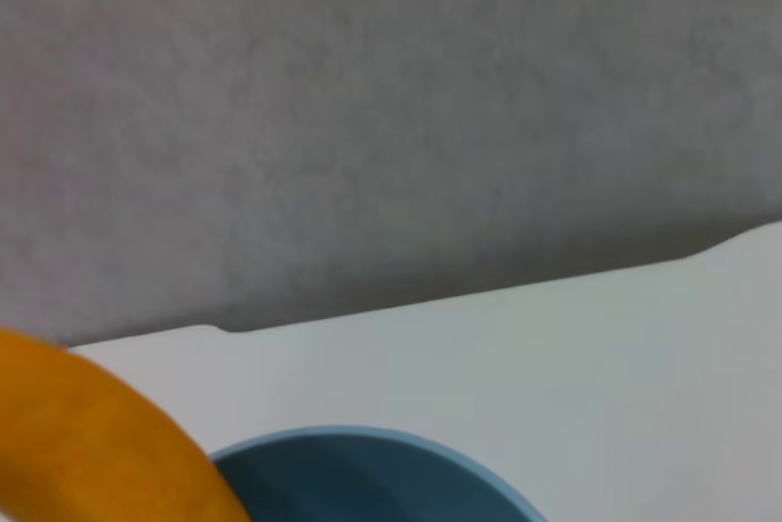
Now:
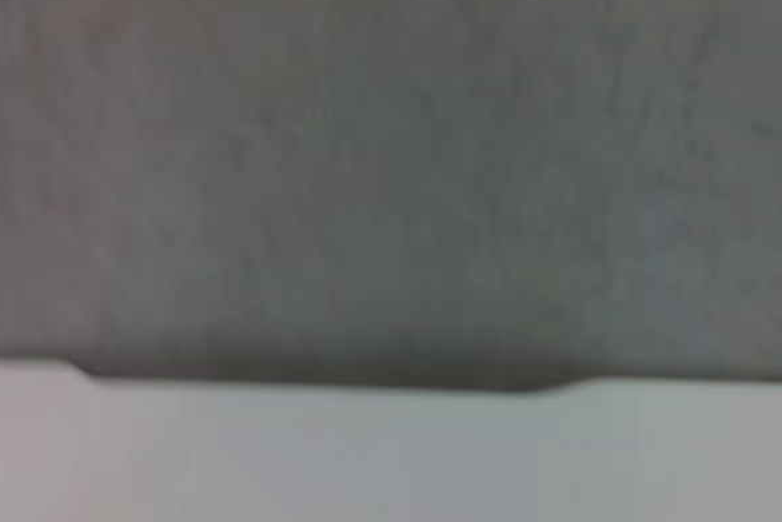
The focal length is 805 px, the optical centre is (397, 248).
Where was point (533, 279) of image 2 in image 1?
[661, 133]
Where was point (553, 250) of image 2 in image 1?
[679, 95]
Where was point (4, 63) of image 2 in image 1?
[79, 31]
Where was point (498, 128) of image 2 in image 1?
out of view
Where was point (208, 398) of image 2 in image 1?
[344, 325]
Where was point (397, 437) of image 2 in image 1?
[545, 324]
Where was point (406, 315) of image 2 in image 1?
[528, 203]
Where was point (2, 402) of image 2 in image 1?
[149, 366]
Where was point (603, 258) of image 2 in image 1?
[738, 90]
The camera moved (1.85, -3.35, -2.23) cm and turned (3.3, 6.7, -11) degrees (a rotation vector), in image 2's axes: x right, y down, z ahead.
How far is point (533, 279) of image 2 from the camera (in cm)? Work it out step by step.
Same point in image 1: (661, 133)
Lens distortion: small
Corrected for the turn = (661, 133) rotated by (-3.3, -6.7, 11) degrees = (572, 224)
Disparity in y = 224 - 279 = -55 px
Pixels from centre = 224 - 248 = -24 px
Depth = (focal length · move down - pixels from centre · move ahead) / disparity = (805 · (-3.35) - (-24) · (-2.23)) / (-55) = (-2696.75 - 53.52) / (-55) = -2750.27 / (-55) = 50.0 cm
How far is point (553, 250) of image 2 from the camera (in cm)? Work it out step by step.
Same point in image 1: (679, 95)
Lens distortion: small
Corrected for the turn = (679, 95) rotated by (-3.3, -6.7, 11) degrees = (594, 192)
Disparity in y = 192 - 250 = -58 px
Pixels from centre = 192 - 248 = -56 px
Depth = (focal length · move down - pixels from centre · move ahead) / disparity = (805 · (-3.35) - (-56) · (-2.23)) / (-58) = (-2696.75 - 124.88) / (-58) = -2821.63 / (-58) = 48.6 cm
